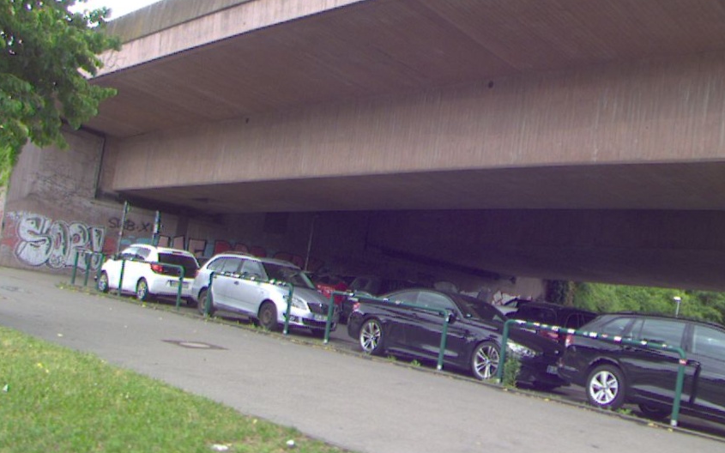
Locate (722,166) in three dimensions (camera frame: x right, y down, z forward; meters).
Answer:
(6.68, -1.07, 15.19)

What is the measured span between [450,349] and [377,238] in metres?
27.0

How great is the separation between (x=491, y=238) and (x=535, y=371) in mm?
21012

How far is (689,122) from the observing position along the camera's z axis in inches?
607

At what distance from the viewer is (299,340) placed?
16171 millimetres

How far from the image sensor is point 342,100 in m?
23.0

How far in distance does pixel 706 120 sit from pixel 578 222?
15190 millimetres

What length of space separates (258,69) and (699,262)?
54.5ft

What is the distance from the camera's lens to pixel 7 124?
11.4 meters

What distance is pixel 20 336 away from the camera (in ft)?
34.7

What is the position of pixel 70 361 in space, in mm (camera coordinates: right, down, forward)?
(-3037, 1374, 9185)

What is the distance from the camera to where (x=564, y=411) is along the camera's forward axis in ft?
34.7

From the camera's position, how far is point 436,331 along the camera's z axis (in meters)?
14.4

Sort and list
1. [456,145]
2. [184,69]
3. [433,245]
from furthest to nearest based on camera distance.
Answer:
[433,245] → [184,69] → [456,145]

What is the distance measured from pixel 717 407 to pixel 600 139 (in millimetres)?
7515

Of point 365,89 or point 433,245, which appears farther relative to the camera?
point 433,245

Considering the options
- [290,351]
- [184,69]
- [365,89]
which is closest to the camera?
[290,351]

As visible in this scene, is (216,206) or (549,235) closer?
(549,235)

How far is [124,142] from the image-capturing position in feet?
111

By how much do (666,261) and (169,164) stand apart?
17.9 meters

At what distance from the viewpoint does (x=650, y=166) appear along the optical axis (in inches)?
634

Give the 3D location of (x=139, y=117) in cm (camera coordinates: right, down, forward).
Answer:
(-751, -351, 3005)

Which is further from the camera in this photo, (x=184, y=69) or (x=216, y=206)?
(x=216, y=206)
